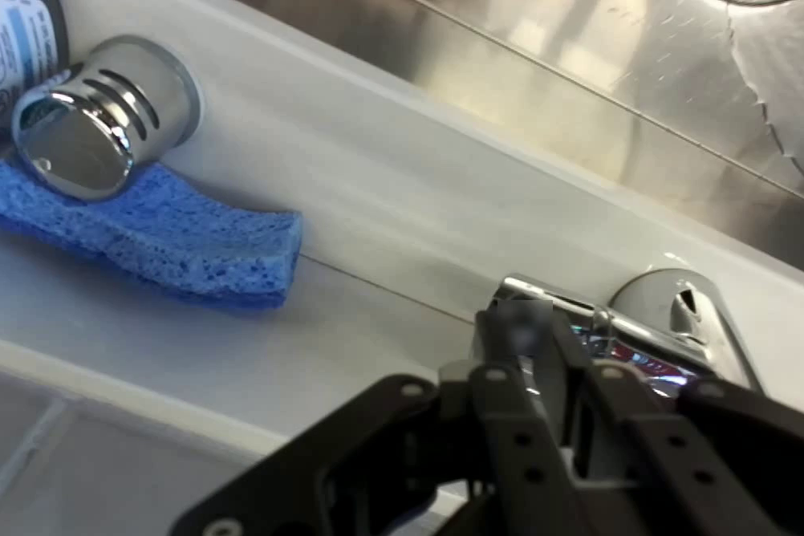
Based on the photo, the length of the chrome cap at (x=108, y=116) is estimated at 6.9 centimeters.
Between the blue sponge at (x=159, y=241) and the chrome side valve at (x=648, y=340), the distance is 18.8 centimeters.
